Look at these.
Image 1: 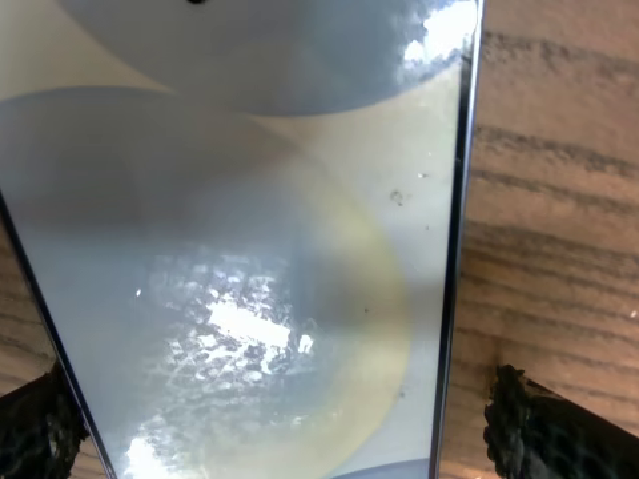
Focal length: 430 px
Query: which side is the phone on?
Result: left
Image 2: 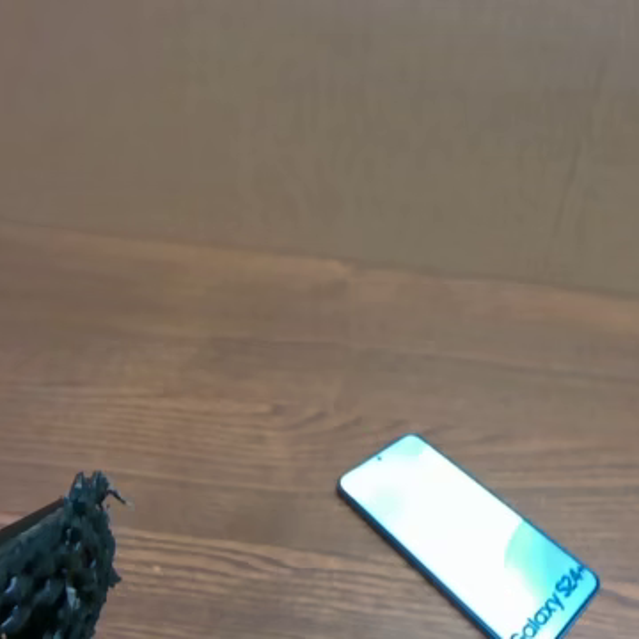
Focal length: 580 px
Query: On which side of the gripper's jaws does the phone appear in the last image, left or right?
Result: right
